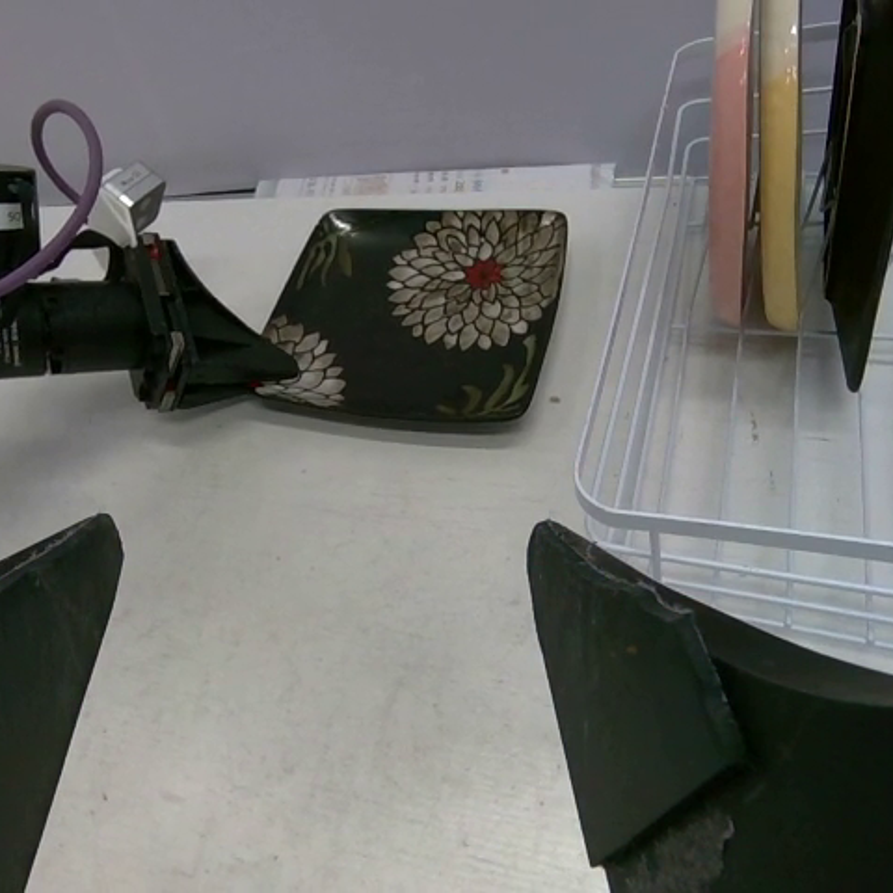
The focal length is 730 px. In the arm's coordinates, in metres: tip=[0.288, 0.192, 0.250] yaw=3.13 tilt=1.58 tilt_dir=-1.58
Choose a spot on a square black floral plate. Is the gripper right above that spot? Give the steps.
Square black floral plate: at (412, 315)
Going straight down, the gripper lands at: (465, 818)
Offset right in the picture ~ -0.007 m
Offset up in the picture ~ 0.323 m
Picture right, in the arm's axes = (cos(yaw), sin(yaw)) = (cos(3.13), sin(3.13)) = (-1.000, 0.012)
Picture up, in the arm's axes = (-sin(yaw), cos(yaw)) = (-0.012, -1.000)
Move = offset right * picture right + offset up * picture up = -0.007 * (-1.000, 0.012) + 0.323 * (-0.012, -1.000) = (0.003, -0.323) m
New position = tip + move = (0.288, 0.192) + (0.003, -0.323) = (0.291, -0.131) m
Distance to move = sqrt(0.003**2 + (-0.323)**2) = 0.323 m
Lined up (within 0.02 m)? 0.323 >= 0.02, so no
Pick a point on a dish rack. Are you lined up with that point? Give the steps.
Dish rack: at (780, 493)
Going straight down, the gripper lands at: (465, 818)
Offset right in the picture ~ 0.180 m
Offset up in the picture ~ 0.149 m
Picture right, in the arm's axes = (cos(yaw), sin(yaw)) = (cos(3.13), sin(3.13)) = (-1.000, 0.012)
Picture up, in the arm's axes = (-sin(yaw), cos(yaw)) = (-0.012, -1.000)
Move = offset right * picture right + offset up * picture up = 0.180 * (-1.000, 0.012) + 0.149 * (-0.012, -1.000) = (-0.182, -0.147) m
New position = tip + move = (0.288, 0.192) + (-0.182, -0.147) = (0.106, 0.045) m
Distance to move = sqrt((-0.182)**2 + (-0.147)**2) = 0.234 m
Lined up (within 0.02 m)? 0.234 >= 0.02, so no
